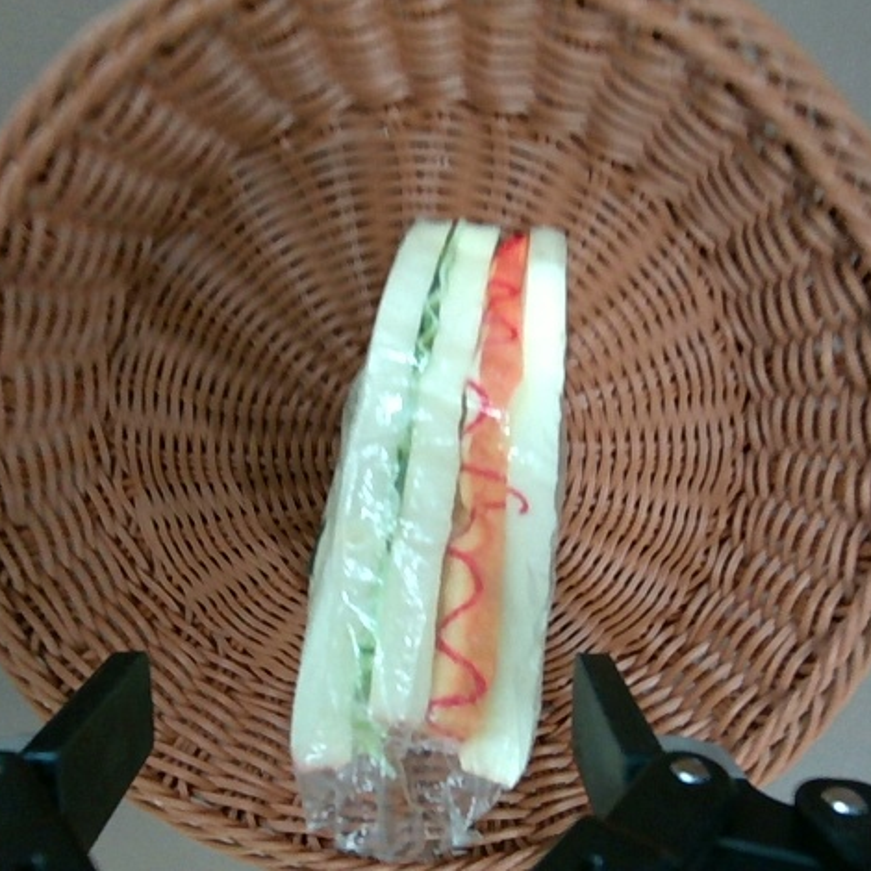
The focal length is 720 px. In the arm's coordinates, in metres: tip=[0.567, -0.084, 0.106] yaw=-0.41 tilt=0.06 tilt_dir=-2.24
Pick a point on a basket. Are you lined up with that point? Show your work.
Basket: pixel (67, 351)
Where the gripper would land: (368, 666)
Error right in the picture ≈ -0.101 m
Error up in the picture ≈ 0.063 m
Picture right, in the arm's axes = (cos(yaw), sin(yaw)) = (cos(-0.41), sin(-0.41)) = (0.917, -0.399)
Picture up, in the arm's axes = (-sin(yaw), cos(yaw)) = (0.399, 0.917)
Move = error right × picture right + error up × picture up = -0.101 × (0.917, -0.399) + 0.063 × (0.399, 0.917) = (-0.067, 0.098) m
New position = tip + move = (0.567, -0.084) + (-0.067, 0.098) = (0.500, 0.014) m
Length of the move = √((-0.067)² + 0.098²) = 0.119 m
Lined up (within 0.02 m)? 0.119 ≥ 0.02, so no
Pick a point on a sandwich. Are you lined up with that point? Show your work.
Sandwich: pixel (440, 538)
Where the gripper would land: (368, 666)
Error right in the picture ≈ 0.016 m
Error up in the picture ≈ 0.029 m
Picture right, in the arm's axes = (cos(yaw), sin(yaw)) = (cos(-0.41), sin(-0.41)) = (0.917, -0.399)
Picture up, in the arm's axes = (-sin(yaw), cos(yaw)) = (0.399, 0.917)
Move = error right × picture right + error up × picture up = 0.016 × (0.917, -0.399) + 0.029 × (0.399, 0.917) = (0.026, 0.020) m
New position = tip + move = (0.567, -0.084) + (0.026, 0.020) = (0.593, -0.064) m
Length of the move = √(0.026² + 0.020²) = 0.033 m
Lined up (within 0.02 m)? 0.033 ≥ 0.02, so no
